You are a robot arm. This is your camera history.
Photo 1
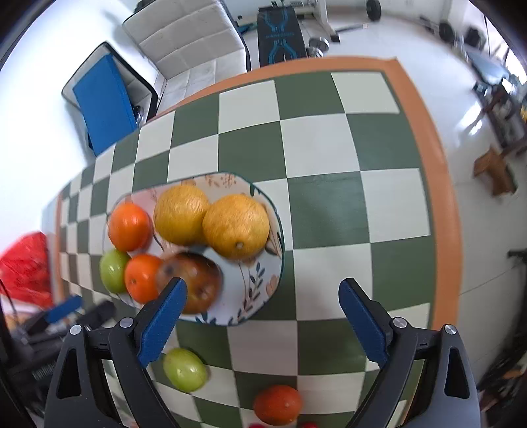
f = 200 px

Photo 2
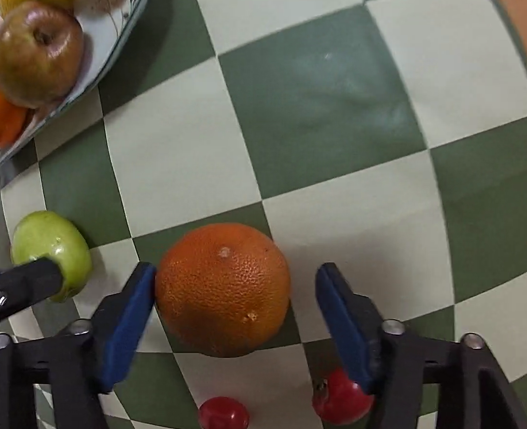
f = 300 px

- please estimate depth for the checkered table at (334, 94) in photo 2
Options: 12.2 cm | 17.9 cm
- 12.2 cm
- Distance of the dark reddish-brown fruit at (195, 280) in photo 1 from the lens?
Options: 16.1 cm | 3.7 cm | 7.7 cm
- 16.1 cm
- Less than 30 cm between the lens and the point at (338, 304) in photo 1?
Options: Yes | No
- Yes
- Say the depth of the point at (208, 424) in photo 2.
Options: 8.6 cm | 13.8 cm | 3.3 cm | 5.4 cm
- 13.8 cm
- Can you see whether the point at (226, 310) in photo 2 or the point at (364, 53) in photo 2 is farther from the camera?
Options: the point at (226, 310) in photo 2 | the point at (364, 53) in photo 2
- the point at (364, 53) in photo 2
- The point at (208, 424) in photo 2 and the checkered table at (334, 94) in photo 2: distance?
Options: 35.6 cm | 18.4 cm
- 18.4 cm
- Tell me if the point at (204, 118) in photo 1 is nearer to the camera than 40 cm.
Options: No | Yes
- Yes
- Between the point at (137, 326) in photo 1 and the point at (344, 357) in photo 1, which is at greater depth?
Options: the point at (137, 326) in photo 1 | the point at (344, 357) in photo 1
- the point at (344, 357) in photo 1
